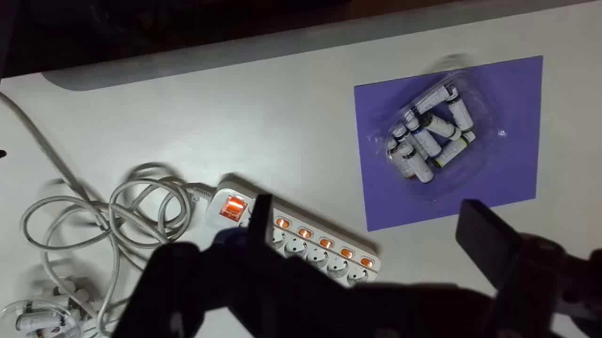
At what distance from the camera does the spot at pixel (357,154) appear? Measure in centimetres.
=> ~58.0 cm
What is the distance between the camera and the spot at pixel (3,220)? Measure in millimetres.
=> ~529 mm
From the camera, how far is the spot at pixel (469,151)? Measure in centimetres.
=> ~60.5 cm
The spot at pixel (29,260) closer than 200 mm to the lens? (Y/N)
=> N
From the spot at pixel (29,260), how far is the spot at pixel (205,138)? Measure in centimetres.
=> ~34.6 cm
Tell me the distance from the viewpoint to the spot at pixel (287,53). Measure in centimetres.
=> ~51.8 cm
